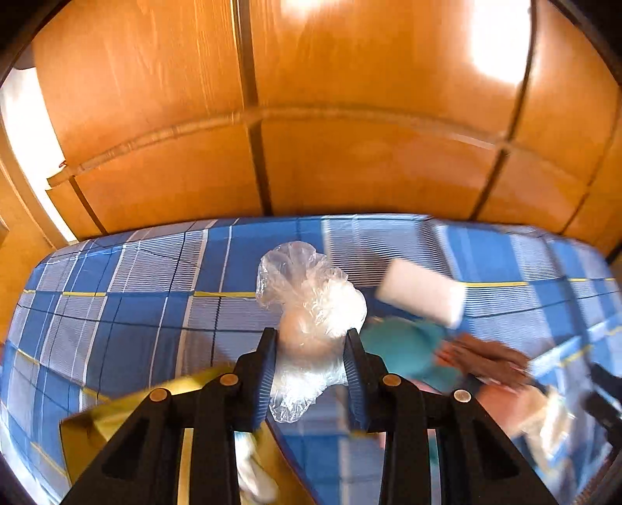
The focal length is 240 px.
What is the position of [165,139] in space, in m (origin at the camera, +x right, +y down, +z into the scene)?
(-0.194, -0.178, 0.243)

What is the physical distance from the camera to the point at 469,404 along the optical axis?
0.202ft

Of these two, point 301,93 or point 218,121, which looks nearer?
point 301,93

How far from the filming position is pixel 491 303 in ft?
0.813

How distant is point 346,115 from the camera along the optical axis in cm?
23.7

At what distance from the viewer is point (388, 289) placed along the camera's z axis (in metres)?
0.245

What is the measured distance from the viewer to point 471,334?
8.87 inches

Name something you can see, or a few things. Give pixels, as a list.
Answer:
- crumpled clear plastic bag (311, 295)

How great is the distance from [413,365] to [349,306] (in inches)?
3.09

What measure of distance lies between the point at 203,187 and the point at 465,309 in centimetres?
39.2

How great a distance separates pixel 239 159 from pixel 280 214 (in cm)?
11.0

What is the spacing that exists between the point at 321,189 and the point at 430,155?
0.541 feet

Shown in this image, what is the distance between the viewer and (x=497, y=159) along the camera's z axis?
254 mm

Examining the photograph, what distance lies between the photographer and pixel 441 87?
189 millimetres

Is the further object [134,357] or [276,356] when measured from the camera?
[134,357]

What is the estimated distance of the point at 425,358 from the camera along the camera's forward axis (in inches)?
6.17

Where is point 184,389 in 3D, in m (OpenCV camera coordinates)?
(-0.105, 0.099, 0.163)
